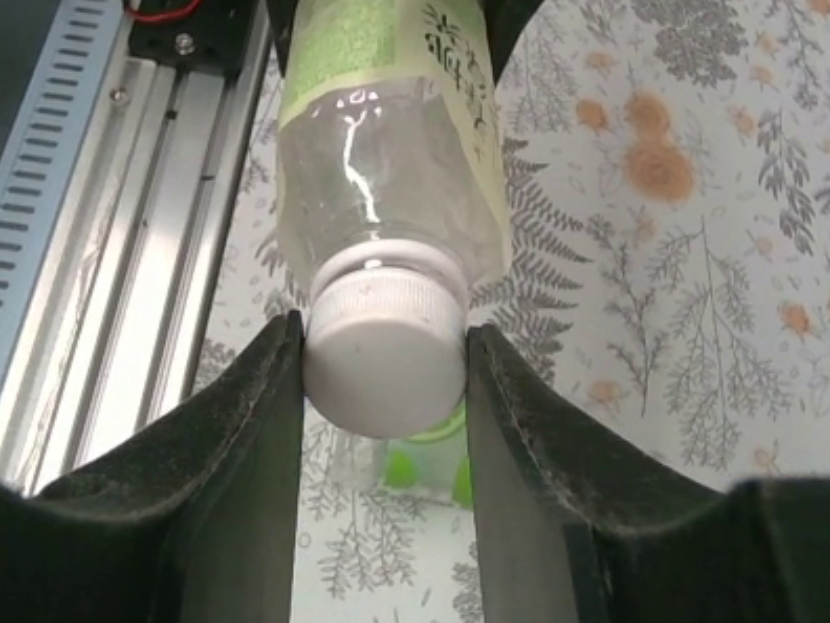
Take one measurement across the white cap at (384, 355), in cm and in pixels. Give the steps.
Real size: about 3.0 cm
Edge pixels: (384, 267), (384, 437)
Size in the image = 437 - 267 = 170 px
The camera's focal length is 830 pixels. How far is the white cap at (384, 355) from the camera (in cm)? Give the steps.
Depth = focal length * real size / size in the image = 830 * 3.0 / 170 = 14.6 cm
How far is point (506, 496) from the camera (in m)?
0.089
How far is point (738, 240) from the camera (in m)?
0.507
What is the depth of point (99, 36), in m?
0.511
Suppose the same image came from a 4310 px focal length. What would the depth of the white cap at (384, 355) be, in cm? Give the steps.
Depth = focal length * real size / size in the image = 4310 * 3.0 / 170 = 76.1 cm
